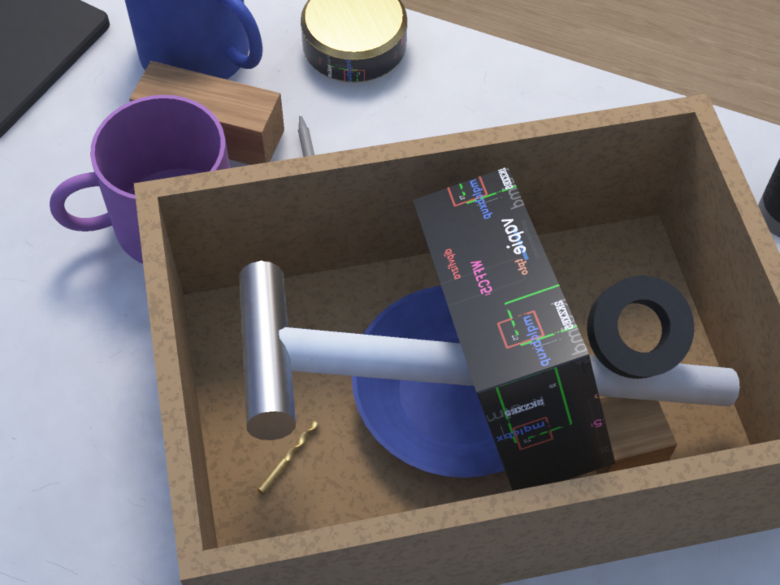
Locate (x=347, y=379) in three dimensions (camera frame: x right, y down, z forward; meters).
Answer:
(-0.029, 0.059, 0.806)

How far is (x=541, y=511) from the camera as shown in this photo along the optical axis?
0.637m

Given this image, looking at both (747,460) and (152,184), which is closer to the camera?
(747,460)

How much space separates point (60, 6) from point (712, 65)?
1263 mm

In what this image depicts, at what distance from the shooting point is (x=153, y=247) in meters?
0.721

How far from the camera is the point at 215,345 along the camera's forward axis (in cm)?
81.9

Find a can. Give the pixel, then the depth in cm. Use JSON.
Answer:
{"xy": [353, 37], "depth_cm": 92.7}

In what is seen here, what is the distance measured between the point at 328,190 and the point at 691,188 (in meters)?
0.248

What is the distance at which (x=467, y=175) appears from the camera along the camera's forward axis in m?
0.788

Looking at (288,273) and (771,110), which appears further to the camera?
(771,110)

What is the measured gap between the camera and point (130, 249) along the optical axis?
2.787 feet

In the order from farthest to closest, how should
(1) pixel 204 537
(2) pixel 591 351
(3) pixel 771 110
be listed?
(3) pixel 771 110 > (2) pixel 591 351 > (1) pixel 204 537

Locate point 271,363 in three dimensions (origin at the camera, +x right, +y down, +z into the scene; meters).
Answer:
(-0.065, 0.039, 0.651)

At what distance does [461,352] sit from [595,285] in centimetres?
18.7

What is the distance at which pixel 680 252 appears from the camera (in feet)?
2.788

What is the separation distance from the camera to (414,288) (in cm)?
84.5

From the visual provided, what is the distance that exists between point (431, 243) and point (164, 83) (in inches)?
11.46

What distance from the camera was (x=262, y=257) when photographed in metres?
0.822
